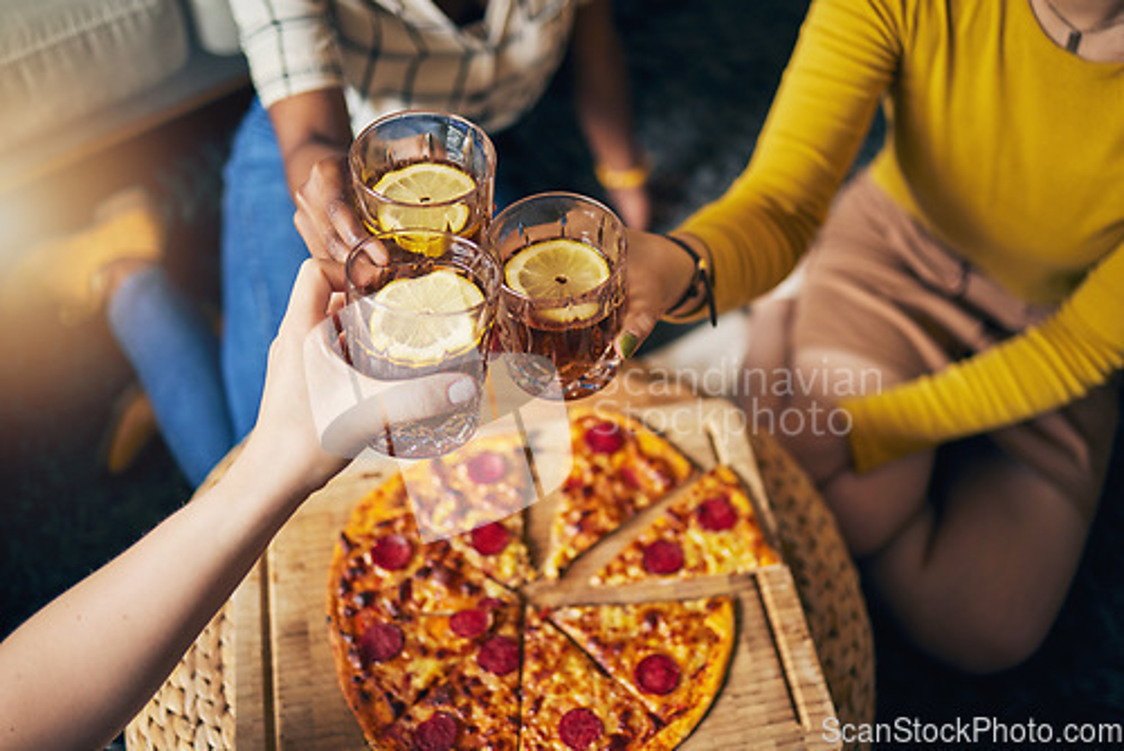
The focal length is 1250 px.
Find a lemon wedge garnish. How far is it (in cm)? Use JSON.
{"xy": [425, 318], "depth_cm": 59.2}
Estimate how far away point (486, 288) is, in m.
0.631
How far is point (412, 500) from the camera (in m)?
0.778
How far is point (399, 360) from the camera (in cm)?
59.3
